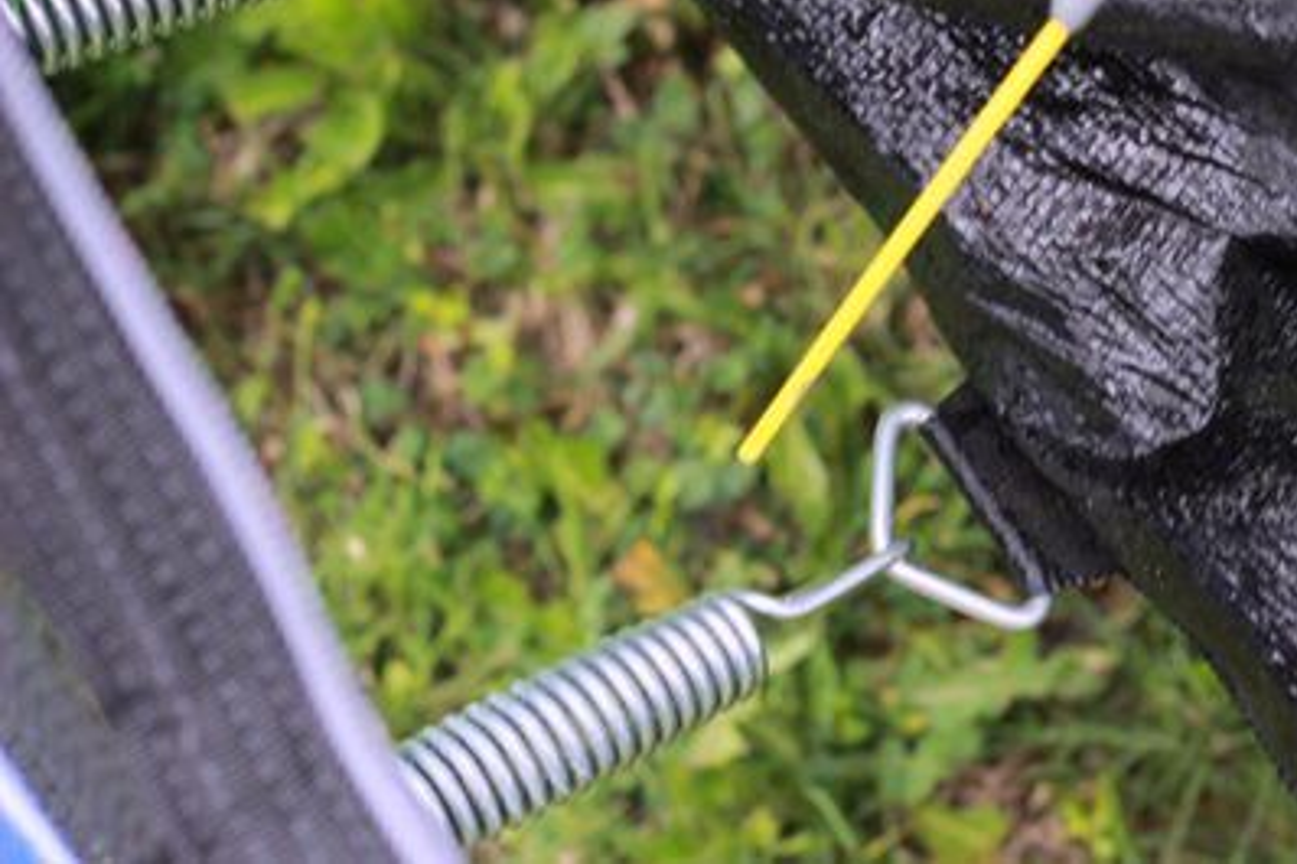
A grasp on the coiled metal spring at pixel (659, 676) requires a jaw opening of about 1.8 cm.
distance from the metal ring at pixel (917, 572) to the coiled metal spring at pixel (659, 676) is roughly 6.1 cm
